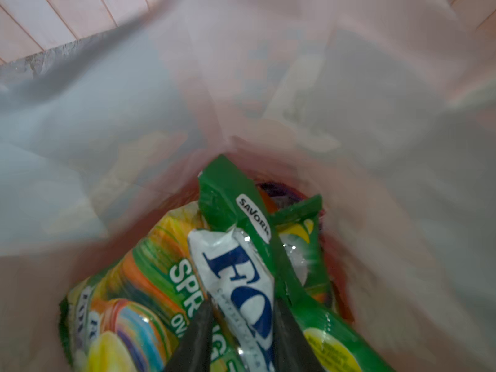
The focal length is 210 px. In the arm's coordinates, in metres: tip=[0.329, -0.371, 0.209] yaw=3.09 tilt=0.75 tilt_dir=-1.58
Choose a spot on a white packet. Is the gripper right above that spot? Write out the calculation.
White packet: pixel (240, 273)
Where the gripper would land: (239, 312)
Gap right in the image ≈ 0.001 m
Gap up in the image ≈ 0.016 m
Image right, in the arm's axes = (cos(yaw), sin(yaw)) = (cos(3.09), sin(3.09)) = (-0.999, 0.052)
Image up, in the arm's axes = (-sin(yaw), cos(yaw)) = (-0.052, -0.999)
Move = gap right × image right + gap up × image up = 0.001 × (-0.999, 0.052) + 0.016 × (-0.052, -0.999) = (-0.002, -0.016) m
New position = tip + move = (0.329, -0.371) + (-0.002, -0.016) = (0.327, -0.387) m
Distance to move = √((-0.002)² + (-0.016)²) = 0.016 m
Lined up (within 0.02 m)? 0.016 < 0.02, so yes
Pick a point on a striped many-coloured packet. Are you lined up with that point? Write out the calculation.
Striped many-coloured packet: pixel (130, 290)
Where the gripper would land: (239, 312)
Gap right in the image ≈ -0.049 m
Gap up in the image ≈ 0.010 m
Image right, in the arm's axes = (cos(yaw), sin(yaw)) = (cos(3.09), sin(3.09)) = (-0.999, 0.052)
Image up, in the arm's axes = (-sin(yaw), cos(yaw)) = (-0.052, -0.999)
Move = gap right × image right + gap up × image up = -0.049 × (-0.999, 0.052) + 0.010 × (-0.052, -0.999) = (0.048, -0.013) m
New position = tip + move = (0.329, -0.371) + (0.048, -0.013) = (0.377, -0.384) m
Distance to move = √(0.048² + (-0.013)²) = 0.050 m
Lined up (within 0.02 m)? 0.050 ≥ 0.02, so no
